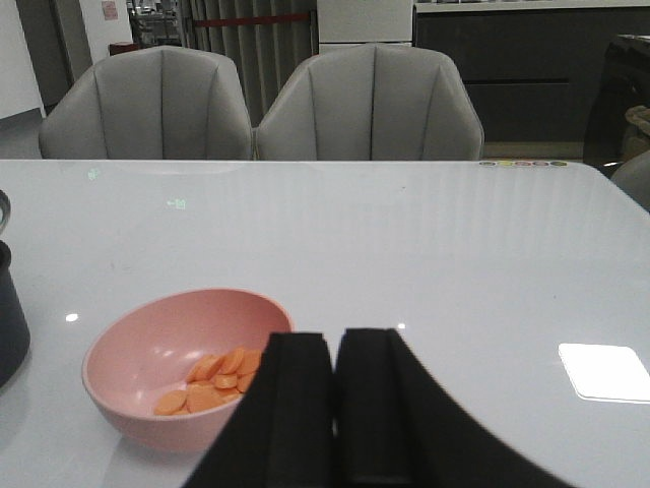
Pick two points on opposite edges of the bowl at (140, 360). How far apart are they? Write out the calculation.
Real size ~ 12.8 cm
Edge pixels: (124, 433), (226, 288)
Apparent size = sqrt((226 - 124)**2 + (433 - 288)**2) = 177 px
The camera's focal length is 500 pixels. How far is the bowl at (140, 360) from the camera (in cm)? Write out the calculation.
Distance from the camera = focal length * real size / apparent size = 500 * 12.8 / 177 = 36.2 cm
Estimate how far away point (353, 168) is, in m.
0.849
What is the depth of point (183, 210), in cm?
69.9
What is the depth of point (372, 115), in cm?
115.0
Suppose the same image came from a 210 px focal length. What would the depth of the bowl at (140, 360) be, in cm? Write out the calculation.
Distance from the camera = focal length * real size / apparent size = 210 * 12.8 / 177 = 15.2 cm
